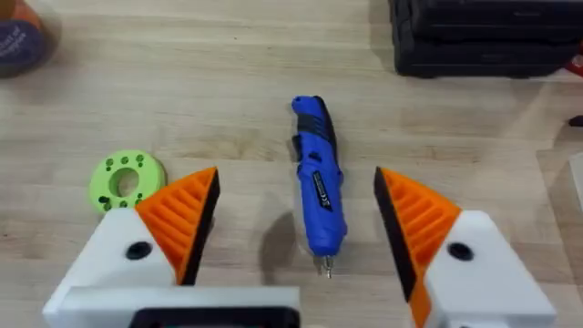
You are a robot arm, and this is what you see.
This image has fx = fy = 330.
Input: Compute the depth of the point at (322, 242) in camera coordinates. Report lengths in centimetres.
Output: 36.9
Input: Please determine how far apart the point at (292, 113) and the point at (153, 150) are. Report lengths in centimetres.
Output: 19.5
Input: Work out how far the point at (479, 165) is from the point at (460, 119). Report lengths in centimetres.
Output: 6.8
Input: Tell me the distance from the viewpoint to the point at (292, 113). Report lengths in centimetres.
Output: 46.4
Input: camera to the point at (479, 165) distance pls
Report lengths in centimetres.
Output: 43.9
